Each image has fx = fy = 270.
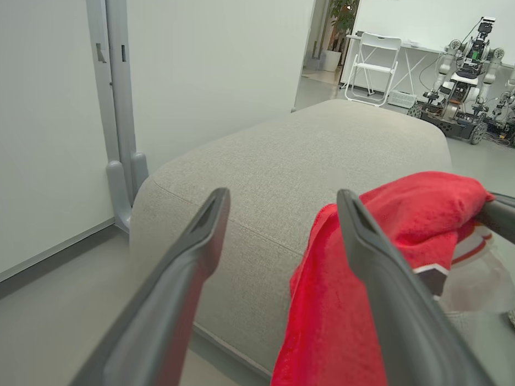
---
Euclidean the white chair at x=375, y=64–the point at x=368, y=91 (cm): 31.7
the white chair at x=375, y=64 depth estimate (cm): 283.8
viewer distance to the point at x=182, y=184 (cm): 43.0
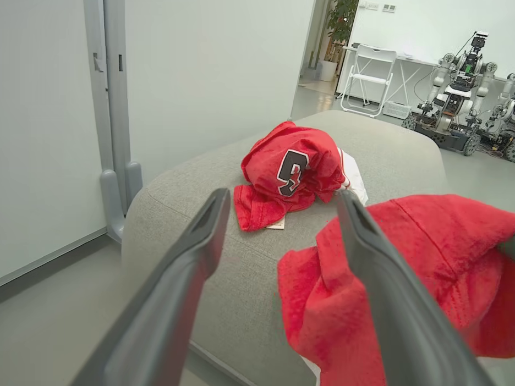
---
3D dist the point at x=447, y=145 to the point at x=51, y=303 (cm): 258.8
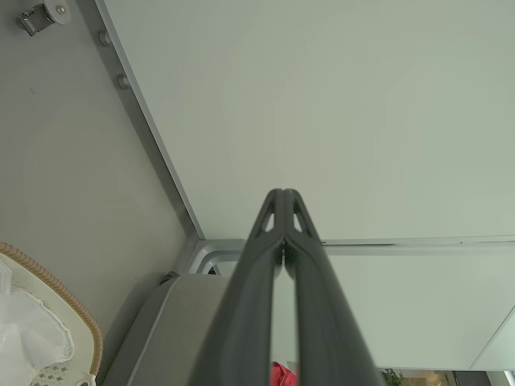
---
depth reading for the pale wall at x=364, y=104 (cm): 55.5
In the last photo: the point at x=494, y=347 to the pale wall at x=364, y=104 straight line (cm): 122.6
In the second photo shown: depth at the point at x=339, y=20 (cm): 378.6
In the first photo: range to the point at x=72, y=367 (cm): 45.9
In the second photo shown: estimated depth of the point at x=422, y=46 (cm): 260.3
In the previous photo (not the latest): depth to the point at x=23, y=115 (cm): 45.4
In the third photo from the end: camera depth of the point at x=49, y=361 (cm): 46.3
